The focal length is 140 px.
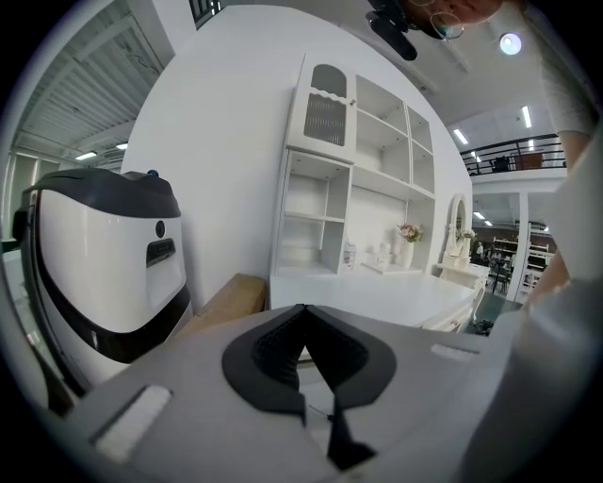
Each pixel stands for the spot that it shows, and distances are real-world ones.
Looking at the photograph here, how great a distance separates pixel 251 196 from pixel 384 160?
2.878 feet

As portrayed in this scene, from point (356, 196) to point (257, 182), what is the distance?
23.09 inches

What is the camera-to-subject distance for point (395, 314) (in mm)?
329

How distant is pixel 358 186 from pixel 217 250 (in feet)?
2.916

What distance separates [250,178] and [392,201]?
94.1cm

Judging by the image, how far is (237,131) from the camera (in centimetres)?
61.1

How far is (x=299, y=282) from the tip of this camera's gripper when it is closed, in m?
0.408

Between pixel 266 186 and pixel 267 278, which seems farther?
pixel 267 278

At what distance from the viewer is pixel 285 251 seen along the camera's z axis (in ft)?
2.462

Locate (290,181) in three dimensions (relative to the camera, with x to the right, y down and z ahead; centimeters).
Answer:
(-7.2, -31.1, 72.6)

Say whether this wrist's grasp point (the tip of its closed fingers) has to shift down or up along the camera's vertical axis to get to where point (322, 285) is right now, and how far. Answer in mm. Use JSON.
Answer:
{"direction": "down", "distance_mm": 113}

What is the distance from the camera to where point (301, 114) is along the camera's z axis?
0.456m

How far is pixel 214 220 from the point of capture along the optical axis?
65.4cm

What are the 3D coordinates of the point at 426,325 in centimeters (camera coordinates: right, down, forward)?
(34.3, 24.2, 28.8)

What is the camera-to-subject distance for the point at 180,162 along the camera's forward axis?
1.855ft

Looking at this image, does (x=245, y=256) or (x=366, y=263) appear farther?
(x=366, y=263)

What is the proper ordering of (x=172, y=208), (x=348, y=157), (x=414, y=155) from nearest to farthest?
1. (x=172, y=208)
2. (x=348, y=157)
3. (x=414, y=155)

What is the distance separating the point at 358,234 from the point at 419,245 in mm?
453

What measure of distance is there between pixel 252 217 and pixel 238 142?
1.340ft

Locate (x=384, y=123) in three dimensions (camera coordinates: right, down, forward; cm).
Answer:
(42.5, -61.5, 56.3)

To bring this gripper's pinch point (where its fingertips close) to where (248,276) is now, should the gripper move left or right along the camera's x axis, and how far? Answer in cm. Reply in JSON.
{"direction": "left", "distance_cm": 28.8}

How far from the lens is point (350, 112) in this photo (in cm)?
49.9

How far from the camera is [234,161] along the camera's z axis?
634mm

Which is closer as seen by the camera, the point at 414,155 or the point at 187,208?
the point at 187,208

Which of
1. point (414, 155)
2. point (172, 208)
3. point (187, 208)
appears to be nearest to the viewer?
point (172, 208)

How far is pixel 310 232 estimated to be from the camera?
78.8 cm

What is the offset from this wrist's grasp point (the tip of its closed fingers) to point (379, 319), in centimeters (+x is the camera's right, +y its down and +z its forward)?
(18.3, 14.9, 20.0)
